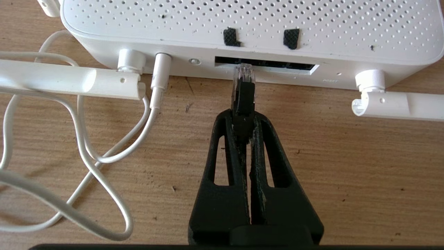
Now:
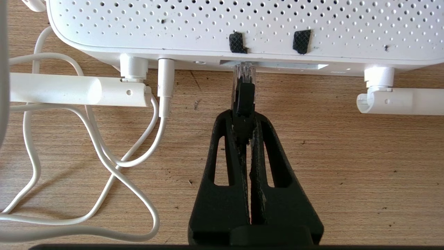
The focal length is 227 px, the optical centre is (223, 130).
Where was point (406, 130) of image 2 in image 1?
[406, 145]
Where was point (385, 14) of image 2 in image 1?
[366, 21]
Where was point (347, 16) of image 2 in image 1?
[332, 20]
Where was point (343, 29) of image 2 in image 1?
[330, 30]
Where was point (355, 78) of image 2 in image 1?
[346, 91]
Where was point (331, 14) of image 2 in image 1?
[316, 18]
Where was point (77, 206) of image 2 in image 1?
[41, 210]
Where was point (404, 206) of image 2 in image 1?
[421, 233]
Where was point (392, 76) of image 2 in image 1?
[383, 79]
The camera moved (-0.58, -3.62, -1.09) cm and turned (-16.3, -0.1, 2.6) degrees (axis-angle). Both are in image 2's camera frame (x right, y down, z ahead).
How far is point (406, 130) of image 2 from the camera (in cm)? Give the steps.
Match in image 1: (406, 145)
Lens distortion: small
Corrected for the turn = (406, 145) rotated by (16.3, 0.1, -2.6) degrees = (411, 71)
Disparity in y = 71 - 130 = -59 px
Pixels from centre = 71 - 130 = -59 px
Depth = (focal length * move down - pixels from centre * move ahead) / disparity = (227 * (-3.62) - (-59) * (-1.09)) / (-59) = (-821.74 - 64.31) / (-59) = -886.05 / (-59) = 15.0 cm
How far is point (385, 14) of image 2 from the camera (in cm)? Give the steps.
Match in image 1: (366, 21)
Lens distortion: small
Corrected for the turn = (366, 21) rotated by (16.3, 0.1, -2.6) degrees = (390, -83)
Disparity in y = -83 - 14 = -97 px
Pixels from centre = -83 - 130 = -213 px
Depth = (focal length * move down - pixels from centre * move ahead) / disparity = (227 * (-3.62) - (-213) * (-1.09)) / (-97) = (-821.74 - 232.17) / (-97) = -1053.91 / (-97) = 10.9 cm
